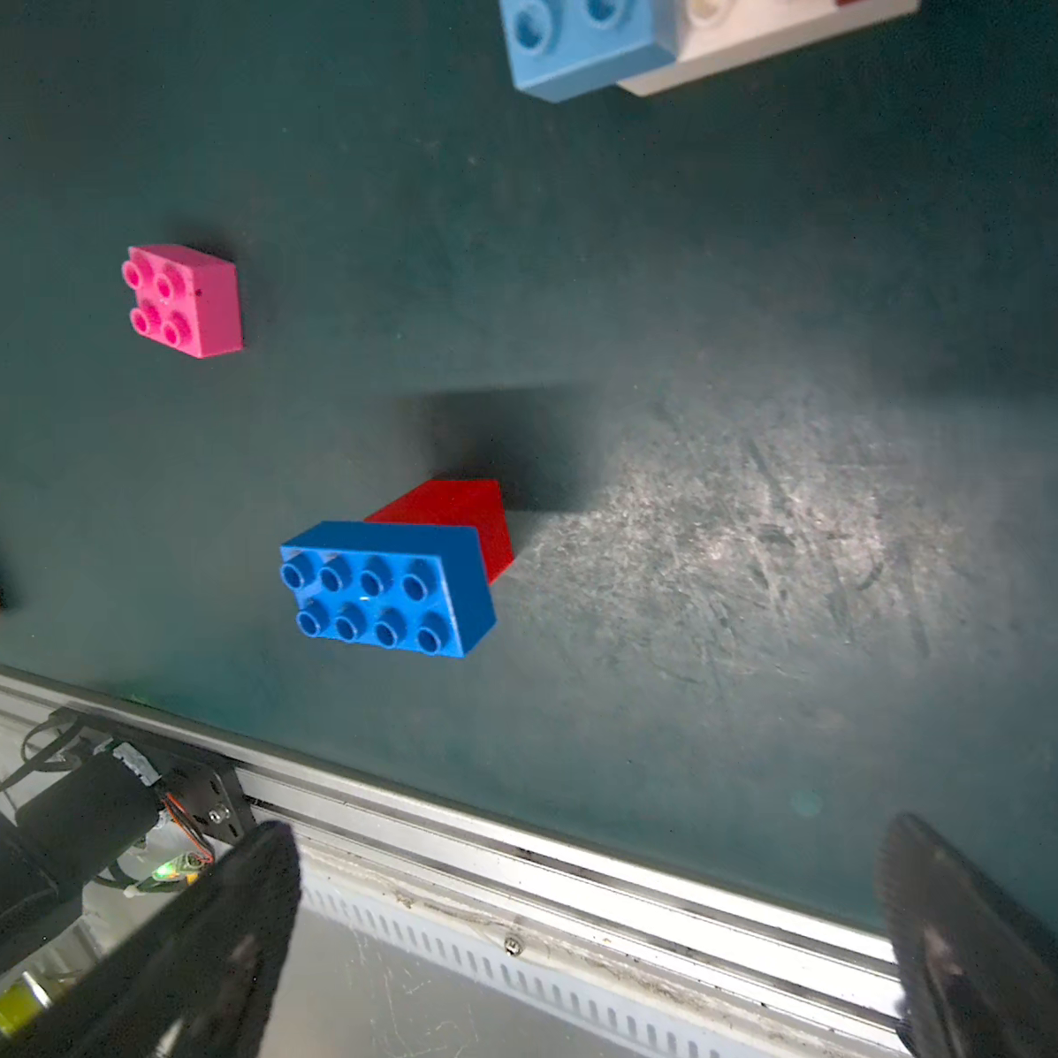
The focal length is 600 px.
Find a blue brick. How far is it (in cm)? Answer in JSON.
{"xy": [387, 583], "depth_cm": 17.5}
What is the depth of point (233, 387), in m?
0.26
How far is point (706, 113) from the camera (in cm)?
15.2
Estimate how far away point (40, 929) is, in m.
0.34
